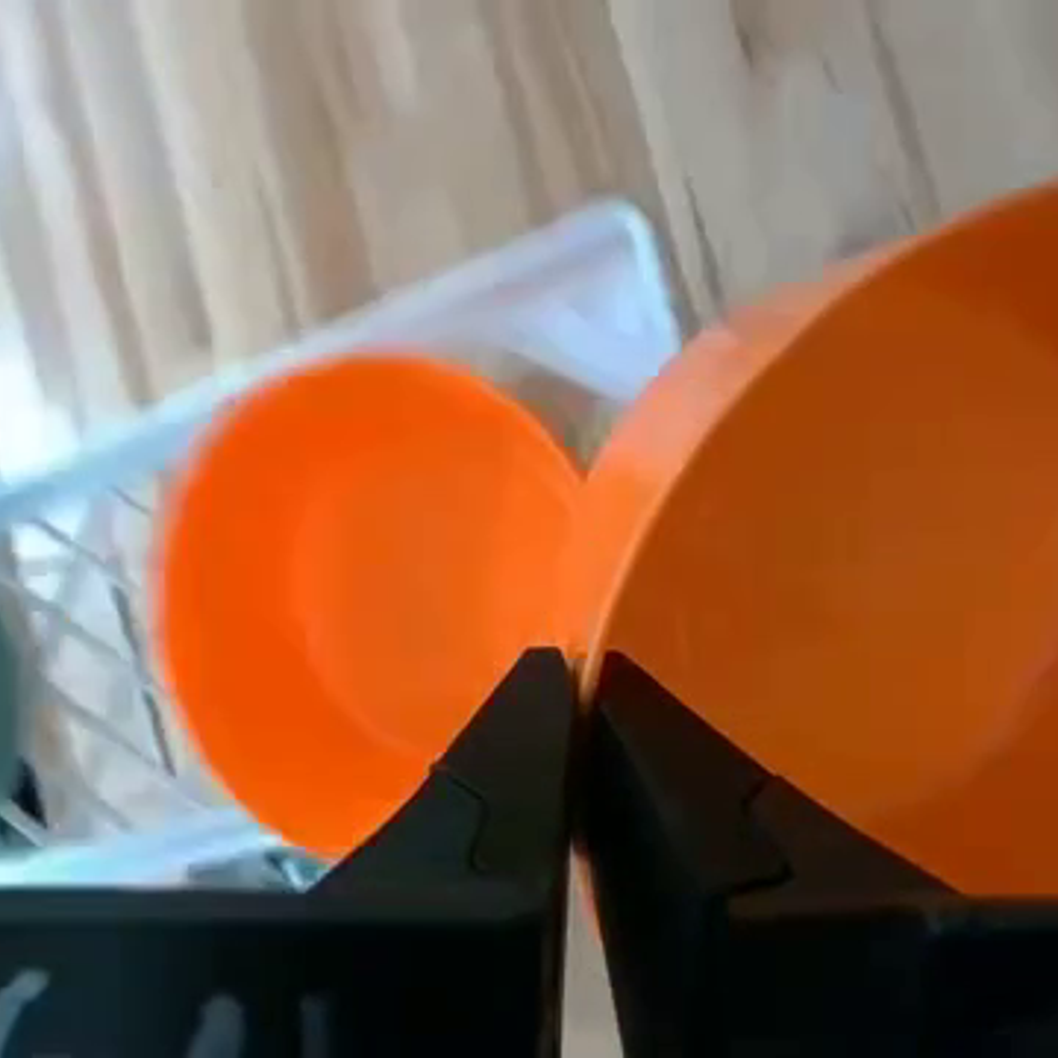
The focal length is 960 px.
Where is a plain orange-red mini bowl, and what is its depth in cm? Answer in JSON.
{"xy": [365, 512], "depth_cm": 24.7}
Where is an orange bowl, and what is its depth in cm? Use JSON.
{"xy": [1006, 518], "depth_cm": 14.5}
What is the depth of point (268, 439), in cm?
22.9
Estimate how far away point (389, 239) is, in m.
0.426
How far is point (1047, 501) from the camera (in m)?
0.145
